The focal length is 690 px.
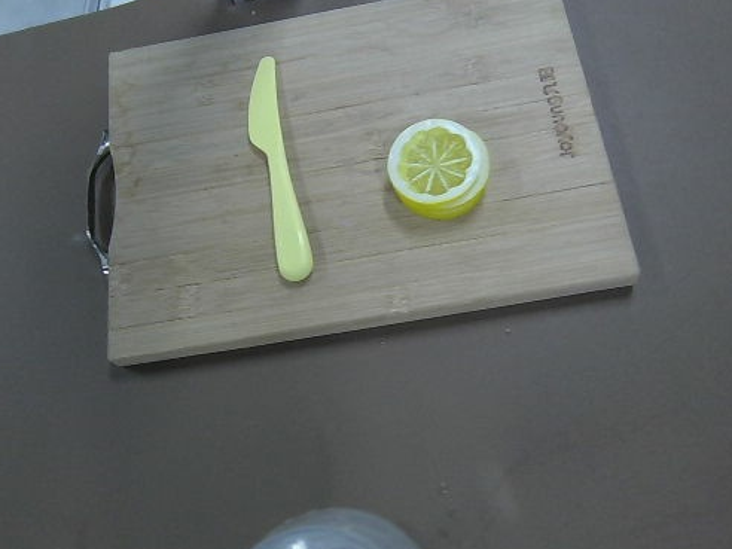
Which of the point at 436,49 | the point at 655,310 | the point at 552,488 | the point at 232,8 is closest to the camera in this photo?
the point at 552,488

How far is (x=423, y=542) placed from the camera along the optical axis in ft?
1.26

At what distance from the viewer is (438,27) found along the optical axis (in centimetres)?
49.1

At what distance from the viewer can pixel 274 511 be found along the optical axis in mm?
400

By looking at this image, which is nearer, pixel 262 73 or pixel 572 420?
pixel 572 420

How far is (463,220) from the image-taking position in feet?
1.43

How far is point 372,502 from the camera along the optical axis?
39.5 centimetres

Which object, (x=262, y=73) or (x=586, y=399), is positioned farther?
(x=262, y=73)

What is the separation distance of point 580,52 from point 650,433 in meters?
0.27

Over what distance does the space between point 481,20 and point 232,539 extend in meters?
0.38

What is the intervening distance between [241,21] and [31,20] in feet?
0.85

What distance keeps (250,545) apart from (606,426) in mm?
217

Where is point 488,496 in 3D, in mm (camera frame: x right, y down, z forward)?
(70, 127, 390)

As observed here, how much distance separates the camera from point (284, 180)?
1.484ft

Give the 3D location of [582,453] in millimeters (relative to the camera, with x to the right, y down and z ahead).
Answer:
(124, 102, 392)

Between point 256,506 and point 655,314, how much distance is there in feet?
0.87

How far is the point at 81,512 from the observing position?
1.354 feet

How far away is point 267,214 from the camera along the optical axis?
45.2 centimetres

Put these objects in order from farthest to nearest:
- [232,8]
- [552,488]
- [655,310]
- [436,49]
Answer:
[232,8] → [436,49] → [655,310] → [552,488]

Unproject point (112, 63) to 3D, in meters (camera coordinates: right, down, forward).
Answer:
(-0.188, -0.157, 0.513)

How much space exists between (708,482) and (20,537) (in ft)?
1.33

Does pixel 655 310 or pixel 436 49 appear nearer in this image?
pixel 655 310

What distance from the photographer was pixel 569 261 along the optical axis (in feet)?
1.37
